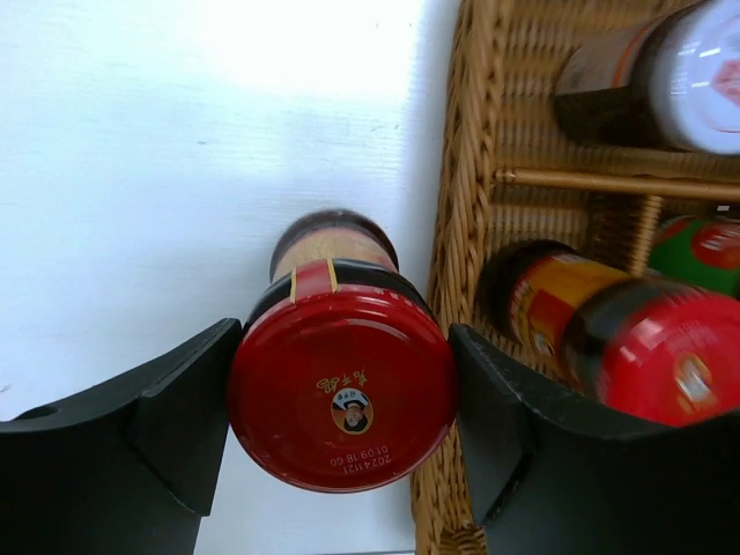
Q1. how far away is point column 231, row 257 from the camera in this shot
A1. Around 275 mm.

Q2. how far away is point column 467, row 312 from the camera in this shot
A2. Around 237 mm.

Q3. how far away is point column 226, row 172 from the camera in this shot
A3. Around 262 mm.

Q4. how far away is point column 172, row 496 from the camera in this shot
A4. Around 96 mm.

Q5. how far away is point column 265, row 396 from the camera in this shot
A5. Around 121 mm.

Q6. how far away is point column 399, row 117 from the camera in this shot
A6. Around 265 mm.

